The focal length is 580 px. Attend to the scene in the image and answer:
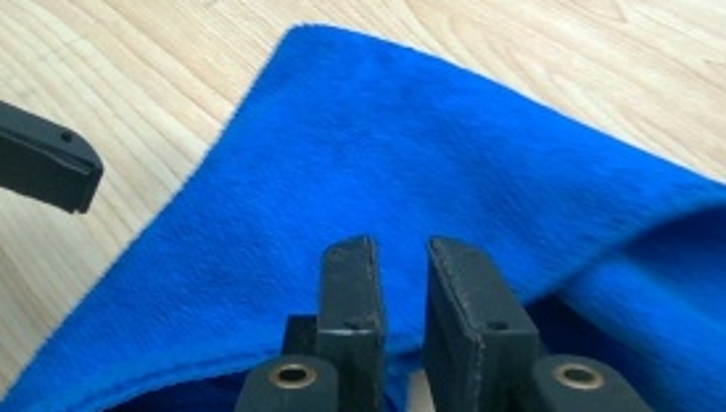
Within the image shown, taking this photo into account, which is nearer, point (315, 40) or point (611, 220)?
point (611, 220)

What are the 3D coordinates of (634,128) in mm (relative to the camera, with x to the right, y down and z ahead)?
(100, -28, 216)

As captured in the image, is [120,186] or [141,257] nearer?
[141,257]

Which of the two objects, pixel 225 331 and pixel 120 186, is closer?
pixel 225 331

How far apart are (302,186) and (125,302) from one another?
0.185 feet

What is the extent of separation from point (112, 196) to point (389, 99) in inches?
4.33

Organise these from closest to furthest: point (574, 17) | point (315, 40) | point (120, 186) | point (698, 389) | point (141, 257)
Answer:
point (698, 389) → point (141, 257) → point (315, 40) → point (120, 186) → point (574, 17)

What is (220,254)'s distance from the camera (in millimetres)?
151

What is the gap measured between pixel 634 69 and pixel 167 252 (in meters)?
0.194

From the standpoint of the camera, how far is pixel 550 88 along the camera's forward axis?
23.2 cm

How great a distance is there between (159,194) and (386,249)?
10.2cm

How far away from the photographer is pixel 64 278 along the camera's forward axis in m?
0.186

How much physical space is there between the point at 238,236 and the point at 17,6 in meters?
0.228

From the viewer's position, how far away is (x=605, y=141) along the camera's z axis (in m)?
0.152

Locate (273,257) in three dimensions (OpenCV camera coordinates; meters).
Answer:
(-0.023, 0.014, 0.149)

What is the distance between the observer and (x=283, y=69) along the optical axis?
0.187 metres

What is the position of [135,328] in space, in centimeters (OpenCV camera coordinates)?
(-5.7, 3.1, 14.2)

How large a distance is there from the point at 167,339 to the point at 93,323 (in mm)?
22

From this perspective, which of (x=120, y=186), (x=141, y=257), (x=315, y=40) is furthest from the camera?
(x=120, y=186)

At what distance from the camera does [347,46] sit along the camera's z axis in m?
0.182

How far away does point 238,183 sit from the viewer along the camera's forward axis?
6.40 inches

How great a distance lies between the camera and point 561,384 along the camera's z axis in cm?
6.6

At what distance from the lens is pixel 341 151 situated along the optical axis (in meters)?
0.167
